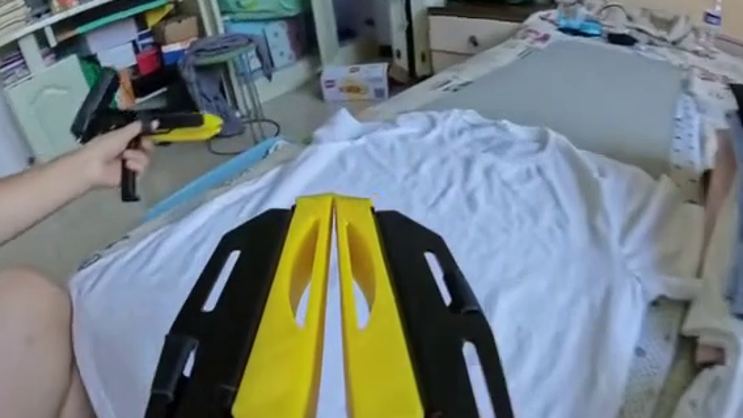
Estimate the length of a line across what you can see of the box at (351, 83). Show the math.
Real span ≈ 56.0 cm
Edges: (321, 85), (387, 81)
Span in the image = √((387 - 321)² + (85 - 81)²) = 66 px
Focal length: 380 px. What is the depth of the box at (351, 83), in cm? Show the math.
Depth = focal length × real span / span in the image = 380 × 56.0 / 66 = 322.4 cm
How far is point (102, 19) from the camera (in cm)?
224.4
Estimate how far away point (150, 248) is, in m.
0.681
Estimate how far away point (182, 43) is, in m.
2.714
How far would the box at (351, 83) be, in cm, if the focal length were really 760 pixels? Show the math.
Depth = focal length × real span / span in the image = 760 × 56.0 / 66 = 644.8 cm
